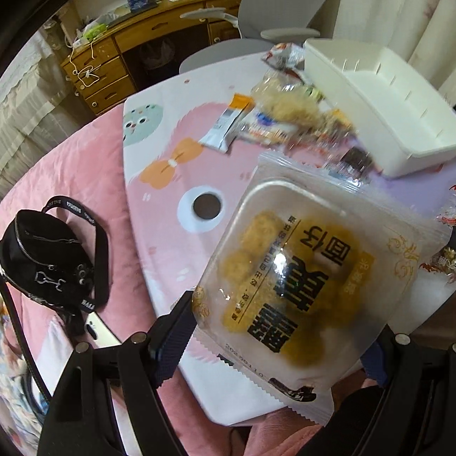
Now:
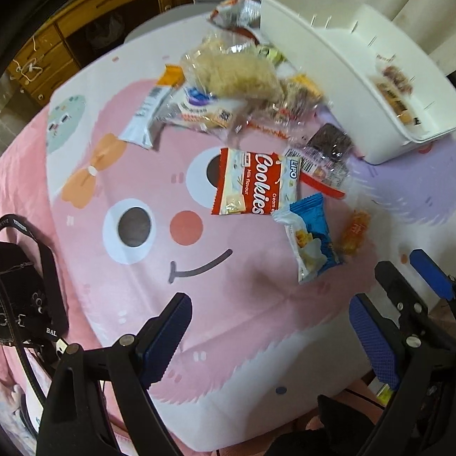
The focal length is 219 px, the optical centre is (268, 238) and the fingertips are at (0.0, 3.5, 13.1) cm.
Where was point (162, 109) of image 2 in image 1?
[235, 125]
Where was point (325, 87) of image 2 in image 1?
[353, 120]
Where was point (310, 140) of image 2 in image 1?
[342, 157]
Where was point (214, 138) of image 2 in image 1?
[273, 151]
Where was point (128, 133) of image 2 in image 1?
[206, 139]
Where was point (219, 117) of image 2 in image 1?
[278, 136]
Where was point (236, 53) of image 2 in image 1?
[290, 91]
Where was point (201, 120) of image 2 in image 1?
[266, 137]
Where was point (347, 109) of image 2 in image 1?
[369, 136]
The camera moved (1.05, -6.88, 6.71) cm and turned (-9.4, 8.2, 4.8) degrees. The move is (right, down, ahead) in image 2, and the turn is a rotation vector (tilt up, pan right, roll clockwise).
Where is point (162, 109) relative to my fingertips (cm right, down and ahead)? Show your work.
Same point in image 1: (235, 125)
Lens distortion: too large to triangulate
Depth by eye ~ 19.1 cm
Right of the camera ~ -11.9 cm
Down from the camera ~ -14.4 cm
From the fingertips = (right, down, depth) - fingertips = (-11.9, -14.4, 19.1) - (0.0, 3.5, 13.1) = (-11.9, -17.9, 6.0) cm
Would the fingertips close on that exact spot? no
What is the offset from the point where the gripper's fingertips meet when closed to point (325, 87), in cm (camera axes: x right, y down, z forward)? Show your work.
Same point in image 1: (353, 120)
Lens distortion: noticeable, but triangulation still works here
Without the rotation = (353, 120) rotated by (9.4, -8.2, -4.8) degrees = (314, 69)
Shift in y = 69 - 87 = -18 px
Pixels from centre = 69 - 238 = -169 px
Depth = (focal length * move down - pixels from centre * move ahead) / shift = (219 * (-6.88) - (-169) * 6.71) / (-18) = (-1506.72 - (-1133.99)) / (-18) = -372.73 / (-18) = 20.7 cm
Right of the camera ~ 6.8 cm
Down from the camera ~ -17.8 cm
From the fingertips = (right, down, depth) - fingertips = (6.8, -17.8, 20.7) - (0.0, 3.5, 13.1) = (6.8, -21.3, 7.6) cm
Would the fingertips close on that exact spot? no
